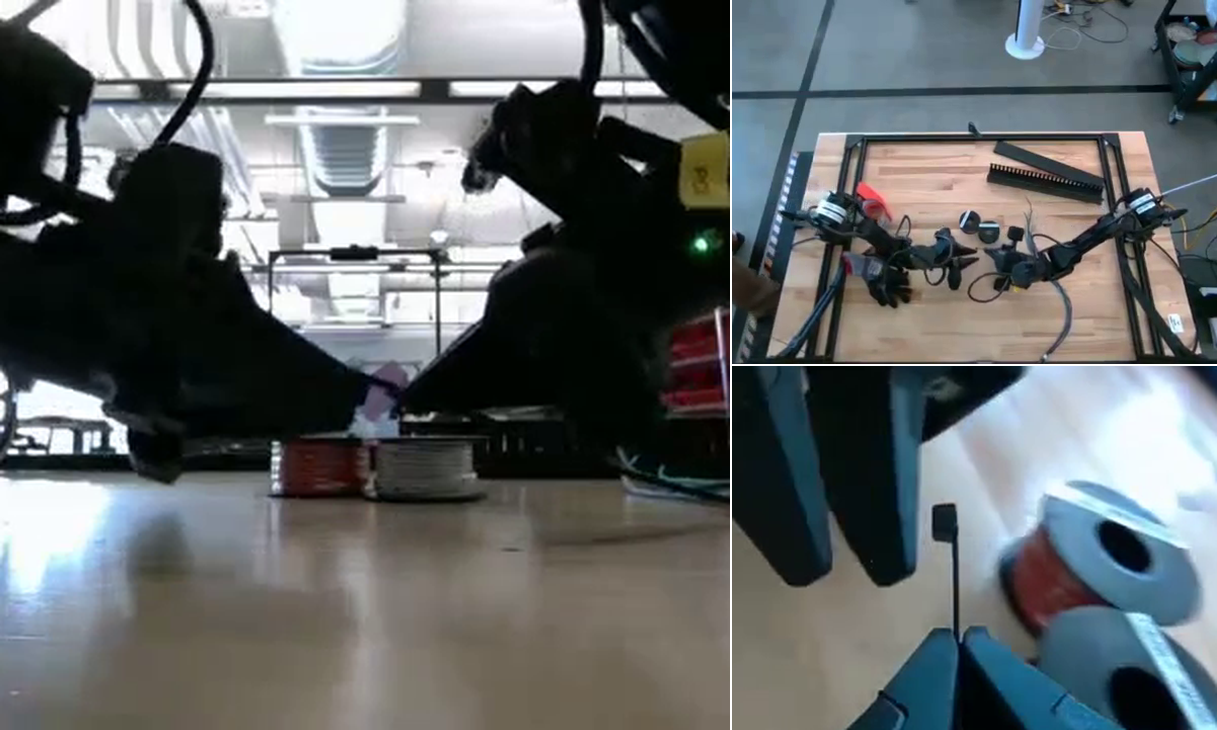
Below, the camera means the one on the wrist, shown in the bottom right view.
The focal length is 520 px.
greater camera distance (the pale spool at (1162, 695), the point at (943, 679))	The pale spool at (1162, 695)
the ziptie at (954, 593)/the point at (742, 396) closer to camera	The point at (742, 396)
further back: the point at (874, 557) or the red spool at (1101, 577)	The red spool at (1101, 577)
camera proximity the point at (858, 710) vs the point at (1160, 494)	The point at (858, 710)
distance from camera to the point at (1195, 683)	156 mm
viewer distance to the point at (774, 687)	132 mm
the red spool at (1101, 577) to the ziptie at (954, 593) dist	47 mm
